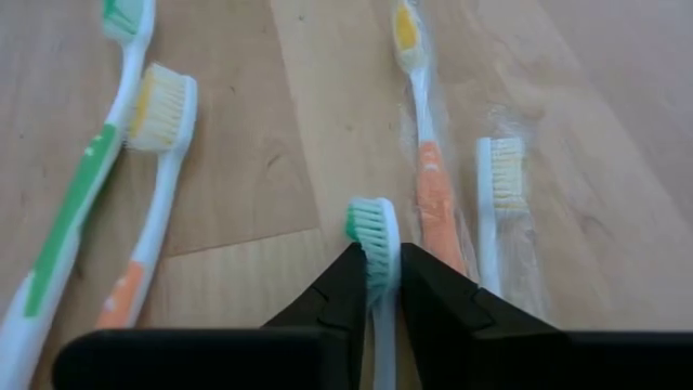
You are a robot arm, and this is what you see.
Along the approach vector, what's the offset from the TCP to the green-bristled toothbrush seen at (374, 232)? Tell me briefly.
Answer:
About 0.006 meters, forward only.
You're looking through the wrist camera. How would you move to aim straight at the green-bristled toothbrush seen at (374, 232)? Tell me briefly.
Answer:
Shift 0.002 meters to the left and 0.005 meters up.
